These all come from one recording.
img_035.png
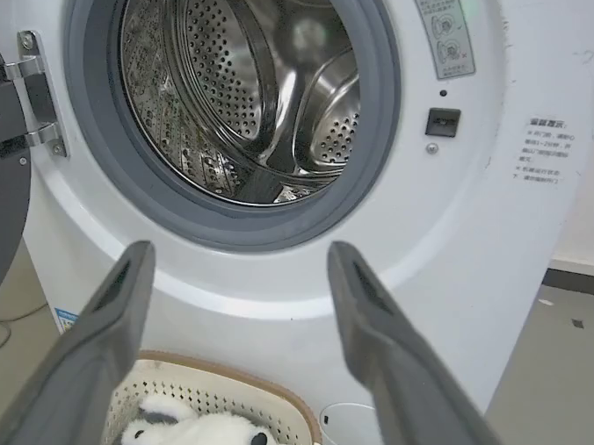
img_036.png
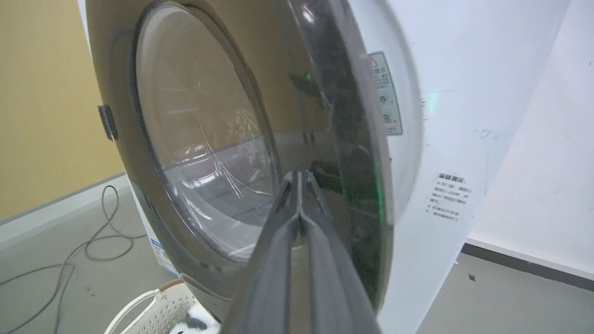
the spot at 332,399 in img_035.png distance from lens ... 20.9 inches
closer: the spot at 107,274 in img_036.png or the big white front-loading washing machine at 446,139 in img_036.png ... the big white front-loading washing machine at 446,139 in img_036.png
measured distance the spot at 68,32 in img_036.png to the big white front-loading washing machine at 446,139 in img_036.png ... 43.8 inches
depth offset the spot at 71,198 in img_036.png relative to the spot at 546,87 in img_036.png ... 14.5 inches
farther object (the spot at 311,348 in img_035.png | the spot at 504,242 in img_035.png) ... the spot at 311,348 in img_035.png
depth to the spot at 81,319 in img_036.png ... 20.7 inches
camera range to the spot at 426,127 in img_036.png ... 7.9 inches
